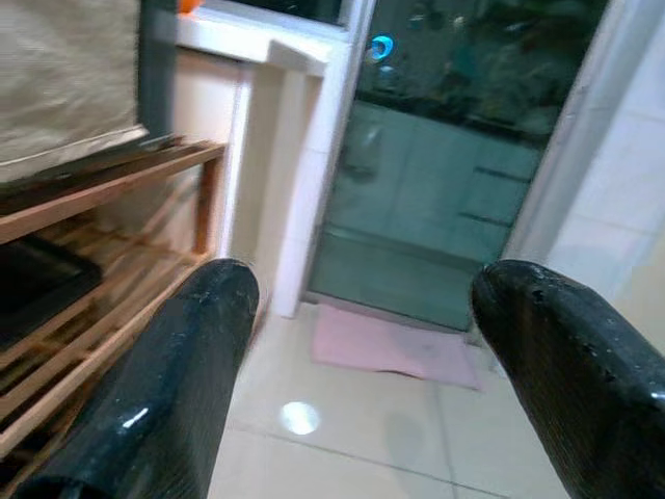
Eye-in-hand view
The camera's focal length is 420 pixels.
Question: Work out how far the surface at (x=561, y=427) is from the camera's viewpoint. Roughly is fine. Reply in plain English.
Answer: Estimated at 7cm.

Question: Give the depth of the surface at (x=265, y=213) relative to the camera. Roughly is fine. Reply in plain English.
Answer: It's roughly 91cm from the lens.

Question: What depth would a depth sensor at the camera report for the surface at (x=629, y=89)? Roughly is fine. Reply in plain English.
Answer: It's about 95cm away.

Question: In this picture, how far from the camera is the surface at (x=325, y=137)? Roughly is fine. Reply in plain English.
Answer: About 113cm from the camera.

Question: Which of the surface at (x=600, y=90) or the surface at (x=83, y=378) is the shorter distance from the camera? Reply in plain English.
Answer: Going with the surface at (x=83, y=378).

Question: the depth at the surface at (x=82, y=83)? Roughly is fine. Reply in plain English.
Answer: I'd say 32cm.

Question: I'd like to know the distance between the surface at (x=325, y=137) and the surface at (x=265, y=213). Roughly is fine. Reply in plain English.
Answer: Straight line: 34cm.

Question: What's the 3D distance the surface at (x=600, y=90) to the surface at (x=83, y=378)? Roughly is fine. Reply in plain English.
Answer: 126cm

